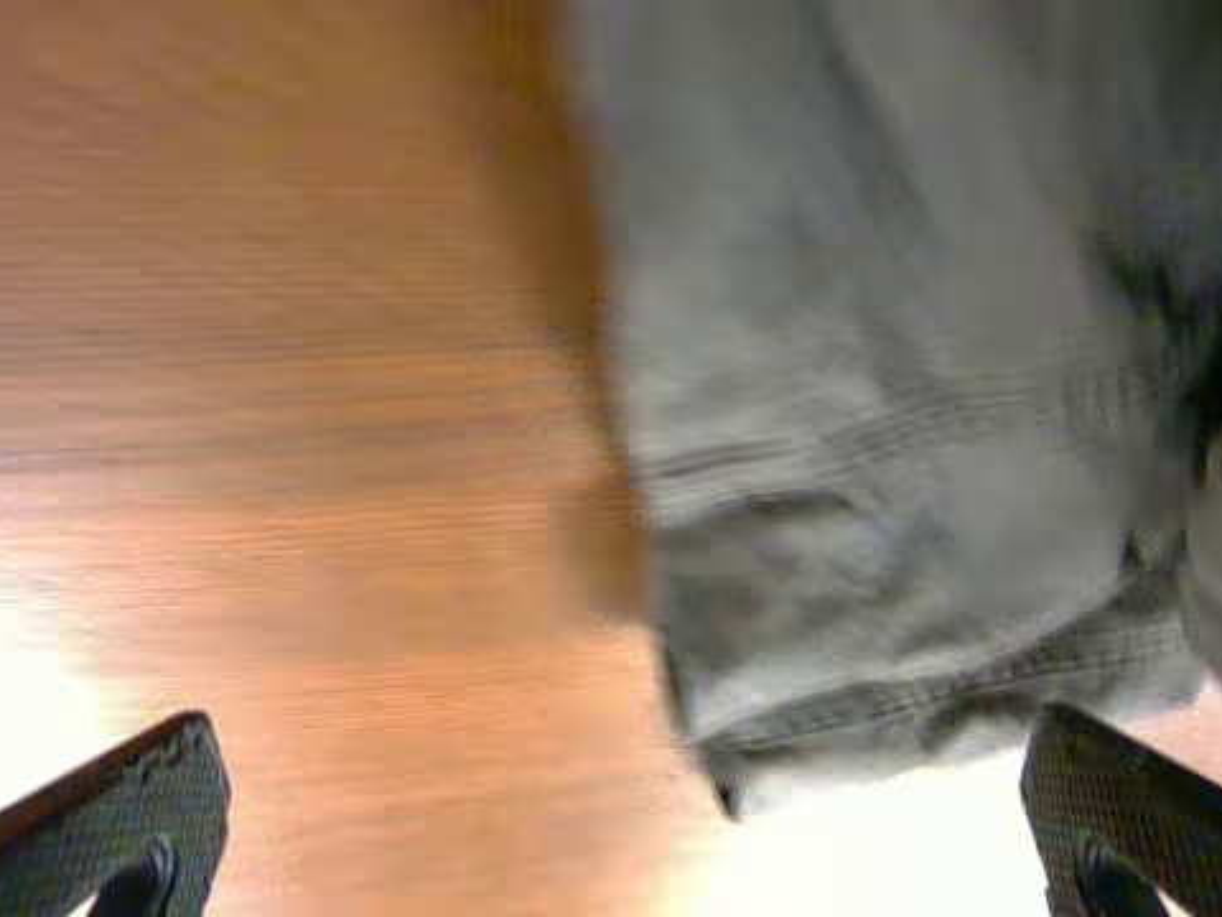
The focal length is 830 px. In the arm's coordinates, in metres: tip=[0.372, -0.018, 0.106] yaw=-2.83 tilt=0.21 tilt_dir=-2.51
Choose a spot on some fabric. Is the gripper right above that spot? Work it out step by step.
Fabric: at (966, 202)
Going straight down, the gripper lands at: (530, 415)
Offset right in the image ≈ 0.111 m
Offset up in the image ≈ 0.050 m
Image right, in the arm's axes = (cos(yaw), sin(yaw)) = (cos(-2.83), sin(-2.83)) = (-0.952, -0.307)
Image up, in the arm's axes = (-sin(yaw), cos(yaw)) = (0.307, -0.952)
Move = offset right · image right + offset up · image up = 0.111 · (-0.952, -0.307) + 0.050 · (0.307, -0.952) = (-0.090, -0.082) m
Goal = tip + move = (0.372, -0.018) + (-0.090, -0.082) = (0.282, -0.100) m
Length of the move = √((-0.090)² + (-0.082)²) = 0.122 m
Lined up (within 0.02 m)? 0.122 ≥ 0.02, so no
